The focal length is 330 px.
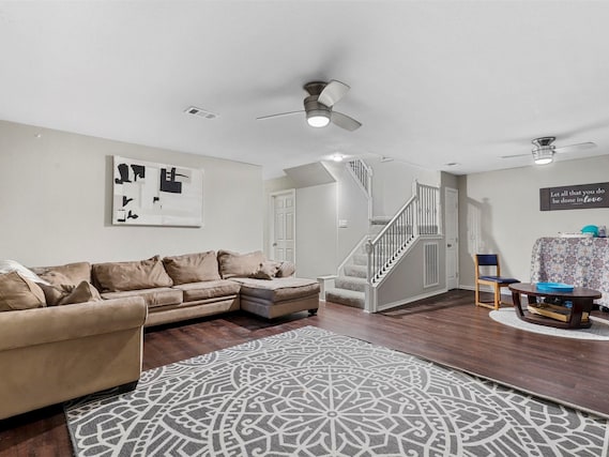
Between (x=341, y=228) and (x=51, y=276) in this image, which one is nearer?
(x=51, y=276)

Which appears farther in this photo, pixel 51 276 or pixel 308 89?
pixel 51 276

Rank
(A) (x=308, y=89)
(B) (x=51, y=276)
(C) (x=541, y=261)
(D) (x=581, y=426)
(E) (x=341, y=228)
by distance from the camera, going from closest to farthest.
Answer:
(D) (x=581, y=426) → (A) (x=308, y=89) → (B) (x=51, y=276) → (C) (x=541, y=261) → (E) (x=341, y=228)

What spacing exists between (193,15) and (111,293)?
3247mm

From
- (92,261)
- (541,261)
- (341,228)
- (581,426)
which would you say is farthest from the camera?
(341,228)

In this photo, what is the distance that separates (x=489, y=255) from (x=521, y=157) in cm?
169

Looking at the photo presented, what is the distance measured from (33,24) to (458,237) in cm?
705

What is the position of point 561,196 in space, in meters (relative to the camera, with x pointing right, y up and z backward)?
(4.43, 0.55, -5.48)

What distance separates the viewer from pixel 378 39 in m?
2.15

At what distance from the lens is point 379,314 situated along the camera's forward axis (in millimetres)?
4703

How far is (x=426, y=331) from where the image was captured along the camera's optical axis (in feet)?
12.5

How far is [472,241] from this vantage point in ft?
22.0

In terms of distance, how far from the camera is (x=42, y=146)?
407 centimetres

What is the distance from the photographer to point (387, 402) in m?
2.19

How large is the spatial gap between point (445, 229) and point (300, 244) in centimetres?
309

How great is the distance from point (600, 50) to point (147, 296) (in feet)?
15.3

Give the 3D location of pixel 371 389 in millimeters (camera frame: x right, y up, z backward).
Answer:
(498, -1178, -2386)

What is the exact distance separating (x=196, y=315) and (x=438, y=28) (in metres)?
3.92

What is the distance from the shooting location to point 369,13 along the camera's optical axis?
1894 millimetres

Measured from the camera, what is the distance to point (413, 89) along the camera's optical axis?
2890mm

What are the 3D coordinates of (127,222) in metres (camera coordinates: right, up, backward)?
(-2.42, 0.09, -4.61)

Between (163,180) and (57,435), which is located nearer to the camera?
(57,435)

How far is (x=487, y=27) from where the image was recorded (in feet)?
6.55
